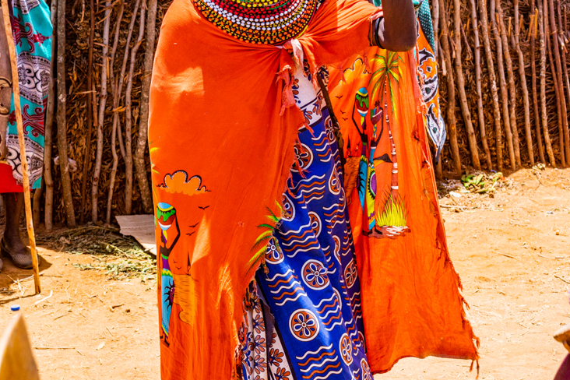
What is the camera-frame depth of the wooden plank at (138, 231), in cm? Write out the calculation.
Edges: (115, 218), (154, 218)
True span across the line of sight ≈ 25.7 cm
Apparent span = 154 - 115 = 39 px
Focal length ≈ 890 px
Distance = focal length * true span / apparent span = 890 * 25.7 / 39 = 586.5 cm
